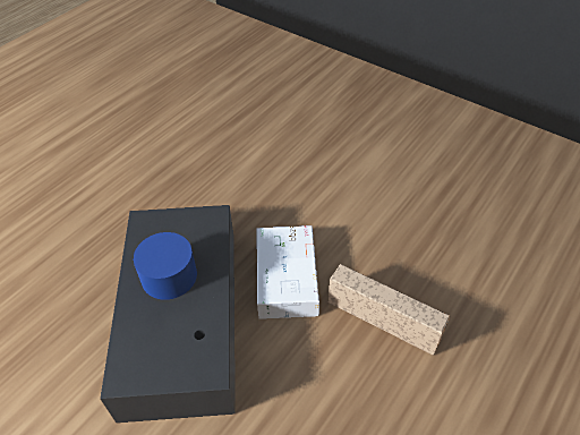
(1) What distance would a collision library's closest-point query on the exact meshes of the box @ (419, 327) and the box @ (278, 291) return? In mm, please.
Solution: 8 millimeters
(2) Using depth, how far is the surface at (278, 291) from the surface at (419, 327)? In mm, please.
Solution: 100 millimeters
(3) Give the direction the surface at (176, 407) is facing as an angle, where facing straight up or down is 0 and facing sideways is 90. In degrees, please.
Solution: 90°
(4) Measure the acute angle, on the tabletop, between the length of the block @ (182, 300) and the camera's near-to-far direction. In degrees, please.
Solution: 3°
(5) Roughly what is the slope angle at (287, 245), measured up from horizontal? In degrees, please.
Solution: 0°
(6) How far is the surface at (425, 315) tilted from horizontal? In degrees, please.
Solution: 0°
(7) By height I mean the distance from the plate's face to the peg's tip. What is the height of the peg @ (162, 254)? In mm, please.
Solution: 25 millimeters
